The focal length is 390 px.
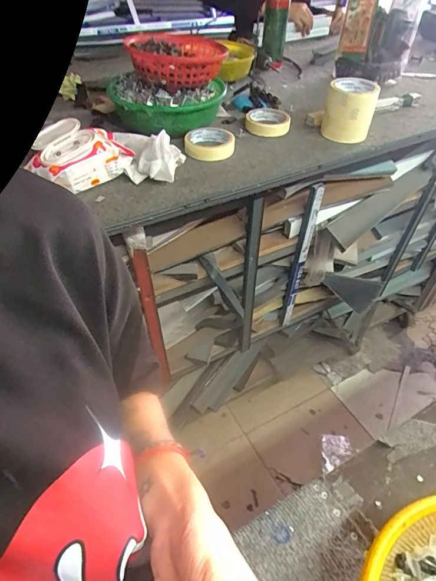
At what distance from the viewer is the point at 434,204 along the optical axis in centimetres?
117.8

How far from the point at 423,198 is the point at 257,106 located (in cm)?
62.4

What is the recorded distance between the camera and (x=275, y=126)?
2.541 ft

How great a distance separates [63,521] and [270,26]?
1.135 metres

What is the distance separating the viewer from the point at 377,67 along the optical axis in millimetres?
899

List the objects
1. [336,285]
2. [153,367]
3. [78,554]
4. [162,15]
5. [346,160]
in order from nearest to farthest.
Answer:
[78,554]
[153,367]
[346,160]
[336,285]
[162,15]

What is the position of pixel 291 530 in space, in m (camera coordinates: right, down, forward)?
(0.073, 0.238, 0.386)

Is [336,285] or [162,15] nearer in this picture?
[336,285]

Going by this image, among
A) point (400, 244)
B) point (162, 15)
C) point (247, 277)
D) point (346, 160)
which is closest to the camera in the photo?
point (346, 160)

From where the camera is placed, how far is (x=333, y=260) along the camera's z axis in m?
1.034

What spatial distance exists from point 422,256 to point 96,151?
1.203 m

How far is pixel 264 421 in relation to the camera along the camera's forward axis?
1471mm

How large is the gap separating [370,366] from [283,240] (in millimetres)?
963

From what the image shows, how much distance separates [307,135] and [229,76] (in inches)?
10.84

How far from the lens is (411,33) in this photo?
87.1cm

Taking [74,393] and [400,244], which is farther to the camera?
[400,244]

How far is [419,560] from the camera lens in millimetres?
347

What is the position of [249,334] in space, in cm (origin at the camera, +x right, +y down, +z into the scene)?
(9.0, 12.5, 110.5)

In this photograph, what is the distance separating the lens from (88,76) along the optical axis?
106.1cm

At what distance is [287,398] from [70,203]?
1.418 meters

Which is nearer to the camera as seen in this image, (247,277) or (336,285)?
(247,277)

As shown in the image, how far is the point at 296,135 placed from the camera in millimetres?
794

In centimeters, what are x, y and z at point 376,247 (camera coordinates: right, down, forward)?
(48.6, -13.1, 119.3)
